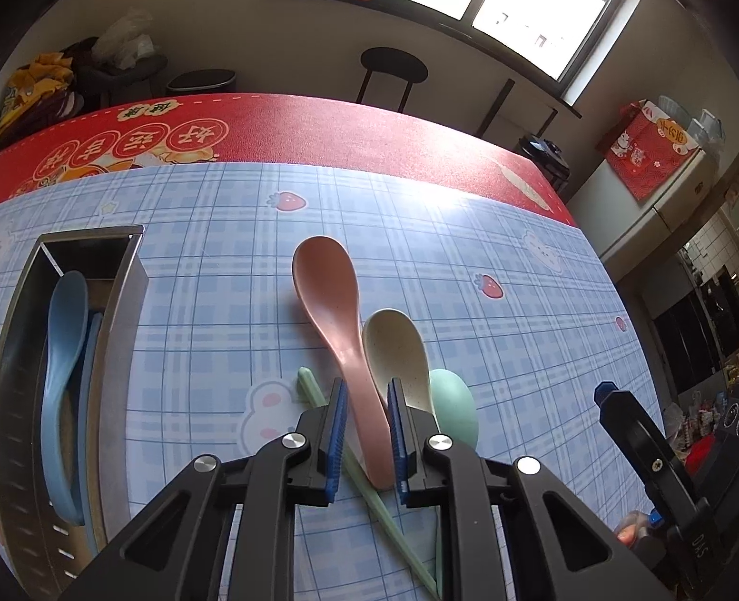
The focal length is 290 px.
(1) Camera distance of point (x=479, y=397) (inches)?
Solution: 7.0
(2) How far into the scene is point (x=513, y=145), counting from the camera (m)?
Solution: 1.239
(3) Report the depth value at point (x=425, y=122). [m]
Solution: 0.413
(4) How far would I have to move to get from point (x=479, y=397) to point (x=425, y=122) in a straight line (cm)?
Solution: 42.8
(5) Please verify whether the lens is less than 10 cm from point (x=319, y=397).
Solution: No
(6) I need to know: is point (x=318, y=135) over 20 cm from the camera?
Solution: Yes
